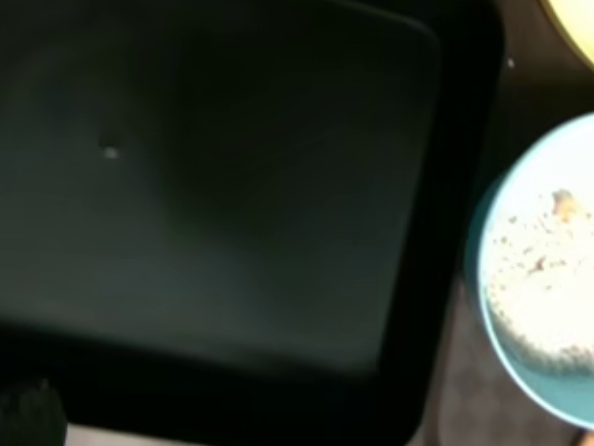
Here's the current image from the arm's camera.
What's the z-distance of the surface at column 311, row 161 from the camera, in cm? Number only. 26.1
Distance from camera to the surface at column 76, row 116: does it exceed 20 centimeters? Yes
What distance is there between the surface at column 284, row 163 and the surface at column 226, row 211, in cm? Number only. 3.1
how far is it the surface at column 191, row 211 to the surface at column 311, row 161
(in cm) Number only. 5.3
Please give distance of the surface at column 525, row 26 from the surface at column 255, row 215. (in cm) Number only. 14.6
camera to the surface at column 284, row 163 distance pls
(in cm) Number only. 26.0
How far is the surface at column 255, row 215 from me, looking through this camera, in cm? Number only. 26.0
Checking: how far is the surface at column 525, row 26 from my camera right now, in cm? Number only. 26.9
